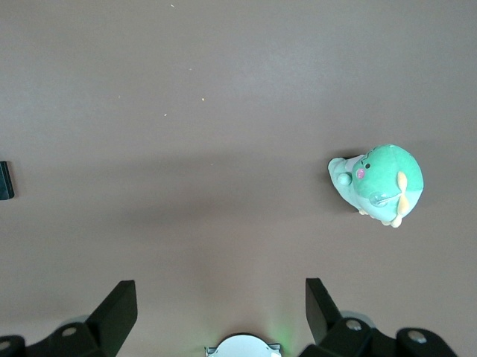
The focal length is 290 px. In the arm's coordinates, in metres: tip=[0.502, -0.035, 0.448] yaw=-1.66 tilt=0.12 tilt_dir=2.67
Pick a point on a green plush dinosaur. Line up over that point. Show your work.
Green plush dinosaur: at (378, 182)
Where the gripper would land: (242, 160)
Offset right in the image ≈ 0.209 m
Offset up in the image ≈ -0.009 m
Image right, in the arm's axes = (cos(yaw), sin(yaw)) = (cos(-1.66), sin(-1.66)) = (-0.089, -0.996)
Image up, in the arm's axes = (-sin(yaw), cos(yaw)) = (0.996, -0.089)
Move = offset right × image right + offset up × image up = 0.209 × (-0.089, -0.996) + (-0.009) × (0.996, -0.089) = (-0.028, -0.207) m
Target = tip + move = (0.502, -0.035) + (-0.028, -0.207) = (0.474, -0.242) m
Length of the move = √((-0.028)² + (-0.207)²) = 0.209 m
Lined up already (within 0.02 m)? 0.209 ≥ 0.02, so no
